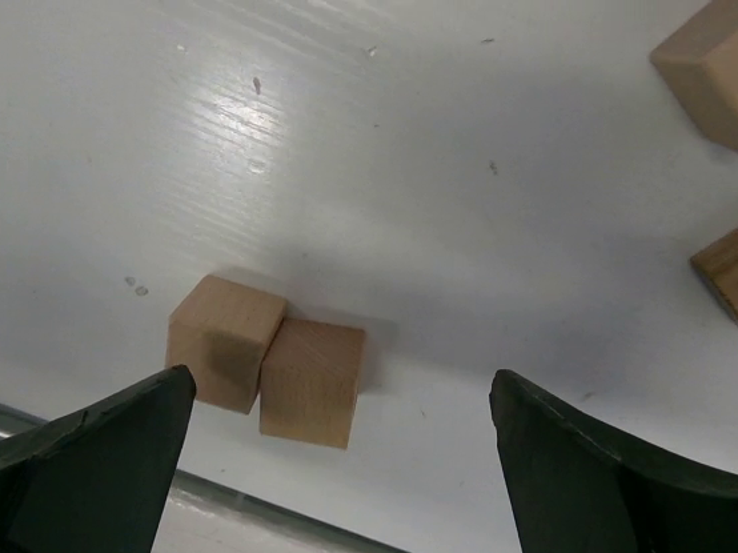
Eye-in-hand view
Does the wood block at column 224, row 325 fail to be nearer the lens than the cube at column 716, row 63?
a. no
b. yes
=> b
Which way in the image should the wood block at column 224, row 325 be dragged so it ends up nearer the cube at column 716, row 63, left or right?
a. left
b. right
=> b
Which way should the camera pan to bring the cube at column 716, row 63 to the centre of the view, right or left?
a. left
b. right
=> b
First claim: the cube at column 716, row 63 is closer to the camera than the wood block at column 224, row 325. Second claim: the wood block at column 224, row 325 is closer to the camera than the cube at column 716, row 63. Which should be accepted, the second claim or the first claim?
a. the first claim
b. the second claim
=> a
